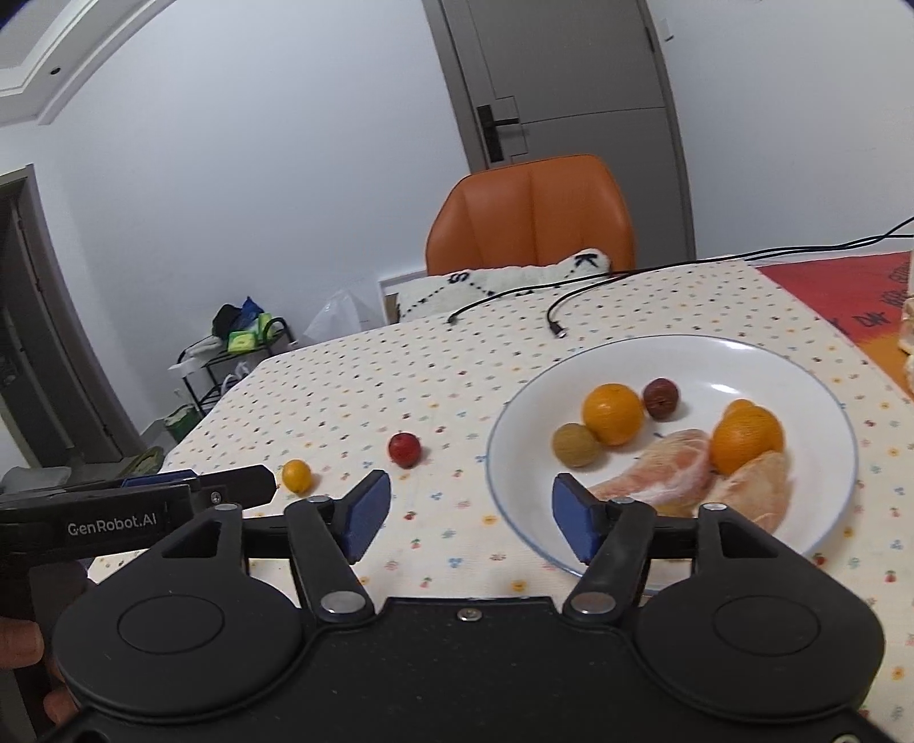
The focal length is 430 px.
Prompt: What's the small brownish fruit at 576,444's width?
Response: 2.5 cm

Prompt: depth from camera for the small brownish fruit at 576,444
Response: 24.0 cm

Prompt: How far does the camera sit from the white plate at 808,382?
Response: 20.1 cm

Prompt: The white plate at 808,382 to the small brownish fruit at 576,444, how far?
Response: 15.5 cm

